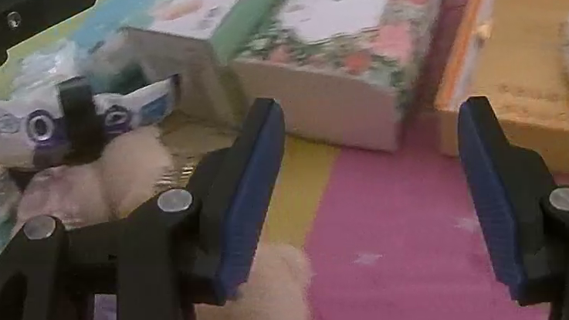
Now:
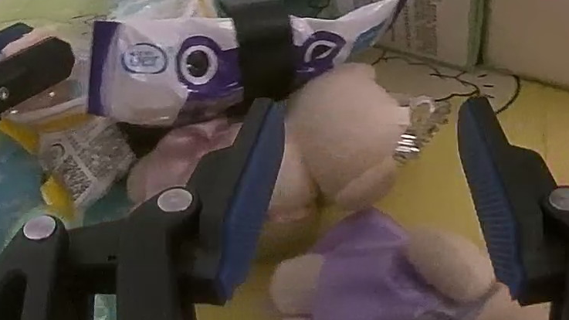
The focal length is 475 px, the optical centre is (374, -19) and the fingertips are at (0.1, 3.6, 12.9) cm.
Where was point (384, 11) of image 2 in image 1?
[159, 89]
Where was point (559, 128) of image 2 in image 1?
[298, 173]
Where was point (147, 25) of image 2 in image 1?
[11, 103]
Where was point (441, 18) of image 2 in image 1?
[208, 92]
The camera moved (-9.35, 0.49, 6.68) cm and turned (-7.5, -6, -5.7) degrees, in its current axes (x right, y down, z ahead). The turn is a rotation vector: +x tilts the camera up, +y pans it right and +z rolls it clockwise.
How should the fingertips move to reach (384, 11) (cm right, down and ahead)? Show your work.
In image 1: (159, 89)
Lens distortion: too large to triangulate
Depth ≈ 17.1 cm
Right of the camera = (x - centre x) × depth / focal length = (384 - 374) × 17.1 / 475 = 0.4 cm
Down from the camera = (y - centre y) × depth / focal length = (11 - (-19)) × 17.1 / 475 = 1.1 cm
From the fingertips = (right, down, depth) - fingertips = (0.4, 1.1, 17.1) - (0.1, 3.6, 12.9) = (0.3, -2.5, 4.2) cm
Is that point where the fingertips would close? no
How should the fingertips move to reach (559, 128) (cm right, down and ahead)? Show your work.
In image 1: (298, 173)
Lens distortion: too large to triangulate
Depth ≈ 17.3 cm
Right of the camera ≈ 7.4 cm
Down from the camera ≈ 5.9 cm
From the fingertips = (right, down, depth) - fingertips = (7.4, 5.9, 17.3) - (0.1, 3.6, 12.9) = (7.3, 2.3, 4.4) cm
Is that point where the fingertips would close? no
